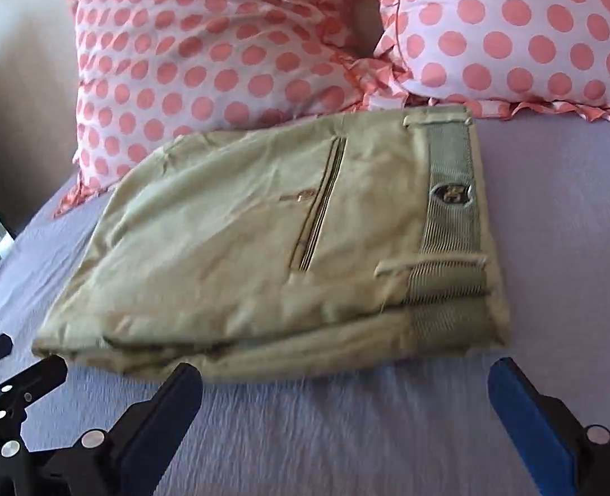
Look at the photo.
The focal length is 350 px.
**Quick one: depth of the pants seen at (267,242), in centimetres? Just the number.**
19.0

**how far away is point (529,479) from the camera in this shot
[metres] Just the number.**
0.086

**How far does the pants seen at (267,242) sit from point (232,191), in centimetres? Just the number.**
8.2

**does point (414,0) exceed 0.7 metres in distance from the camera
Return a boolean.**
false

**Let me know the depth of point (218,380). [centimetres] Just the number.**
14.2

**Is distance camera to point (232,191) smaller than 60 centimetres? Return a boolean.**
true

